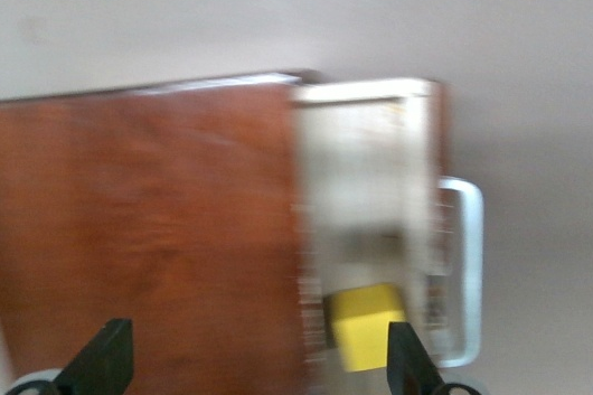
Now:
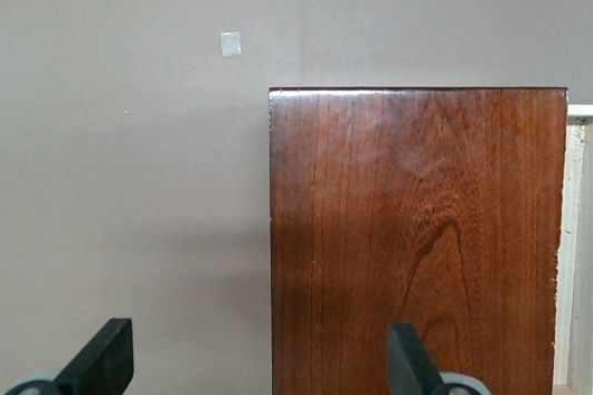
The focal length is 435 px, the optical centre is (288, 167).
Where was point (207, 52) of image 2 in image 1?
[14, 45]
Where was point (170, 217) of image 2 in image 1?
hidden
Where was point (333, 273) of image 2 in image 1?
[50, 313]
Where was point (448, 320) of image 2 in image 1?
[187, 362]
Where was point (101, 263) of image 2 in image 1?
out of view
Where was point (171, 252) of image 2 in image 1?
hidden
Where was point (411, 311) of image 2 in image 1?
[143, 353]
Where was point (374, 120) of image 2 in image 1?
[54, 137]
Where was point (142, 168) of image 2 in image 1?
out of view
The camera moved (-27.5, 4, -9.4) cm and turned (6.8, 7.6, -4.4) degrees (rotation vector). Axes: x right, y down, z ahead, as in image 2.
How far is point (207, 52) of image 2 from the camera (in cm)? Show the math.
Match in image 1: (14, 45)
Lens distortion: small
With the camera's turn undone = (14, 45) rotated by (-6.8, -7.6, 4.4) degrees = (-55, 66)
Shift in x = -55 − 207 = -262 px
Pixels from centre = -55 − 288 = -343 px
Depth = (focal length × move right − pixels from centre × move ahead) ÷ shift = (435 × (-27.5) − (-343) × (-9.4)) ÷ (-262) = (-11962.5 − 3224.2) ÷ (-262) = -15186.7 ÷ (-262) = 58.0 cm
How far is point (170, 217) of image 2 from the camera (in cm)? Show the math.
Match in image 1: hidden, so can't triangulate
Depth by eye ≈ 59.5 cm
